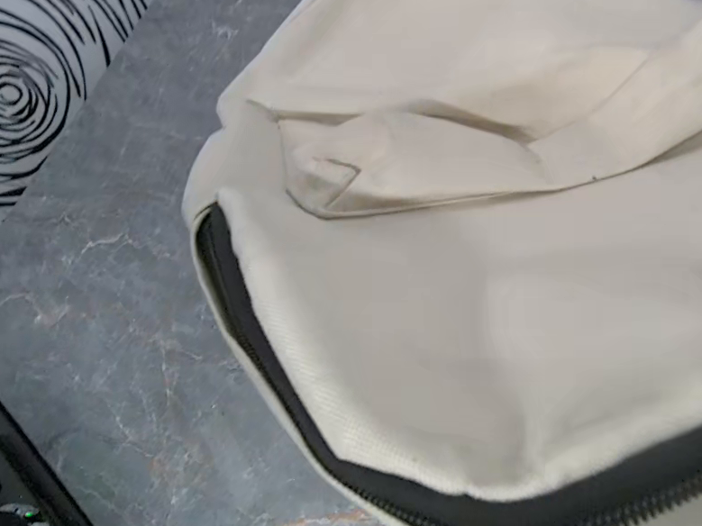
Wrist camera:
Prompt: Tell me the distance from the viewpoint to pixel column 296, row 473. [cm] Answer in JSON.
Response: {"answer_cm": 35.5}

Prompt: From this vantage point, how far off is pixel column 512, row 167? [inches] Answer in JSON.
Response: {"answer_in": 11.2}

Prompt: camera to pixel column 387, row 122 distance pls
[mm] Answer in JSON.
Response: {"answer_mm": 320}

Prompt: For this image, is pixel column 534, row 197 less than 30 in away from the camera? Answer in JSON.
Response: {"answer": true}

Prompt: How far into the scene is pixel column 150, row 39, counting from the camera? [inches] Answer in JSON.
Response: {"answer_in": 23.0}

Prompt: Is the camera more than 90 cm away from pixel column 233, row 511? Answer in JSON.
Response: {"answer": false}

